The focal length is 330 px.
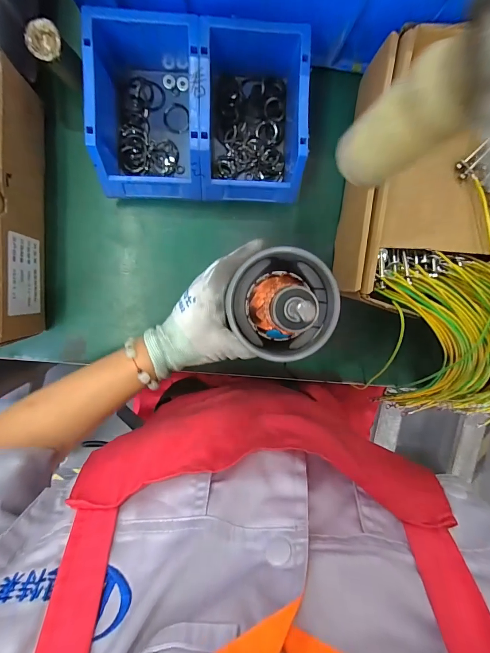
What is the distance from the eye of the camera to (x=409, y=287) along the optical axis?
34.8cm

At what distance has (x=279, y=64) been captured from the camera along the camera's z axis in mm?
377

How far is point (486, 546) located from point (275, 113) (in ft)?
1.417

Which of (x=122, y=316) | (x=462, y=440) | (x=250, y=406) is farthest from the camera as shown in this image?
(x=462, y=440)

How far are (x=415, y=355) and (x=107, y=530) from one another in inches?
15.53

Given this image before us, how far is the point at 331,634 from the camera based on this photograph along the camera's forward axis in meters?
0.154

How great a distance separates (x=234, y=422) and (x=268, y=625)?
12.6 cm

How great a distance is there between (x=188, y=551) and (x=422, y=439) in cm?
124.3

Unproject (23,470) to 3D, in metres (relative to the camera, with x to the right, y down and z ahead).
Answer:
(-0.165, 0.107, 0.245)

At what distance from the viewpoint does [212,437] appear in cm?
23.6

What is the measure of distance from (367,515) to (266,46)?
464 mm

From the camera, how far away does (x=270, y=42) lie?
1.200ft

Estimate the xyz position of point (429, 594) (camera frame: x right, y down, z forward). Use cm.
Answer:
(9.4, 13.8, 16.9)

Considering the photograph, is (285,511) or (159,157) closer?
(285,511)

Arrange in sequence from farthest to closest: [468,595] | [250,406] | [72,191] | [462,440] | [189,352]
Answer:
[462,440]
[72,191]
[189,352]
[250,406]
[468,595]

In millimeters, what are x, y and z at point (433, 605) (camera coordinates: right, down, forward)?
(94, 140, 165)

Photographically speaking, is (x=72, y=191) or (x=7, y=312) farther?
(x=72, y=191)

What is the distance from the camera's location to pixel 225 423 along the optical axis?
0.827ft

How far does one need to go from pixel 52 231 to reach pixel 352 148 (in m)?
0.336

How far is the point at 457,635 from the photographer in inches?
6.08

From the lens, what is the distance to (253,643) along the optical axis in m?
0.138

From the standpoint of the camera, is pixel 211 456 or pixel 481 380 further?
pixel 481 380

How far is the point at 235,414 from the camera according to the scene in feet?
0.874
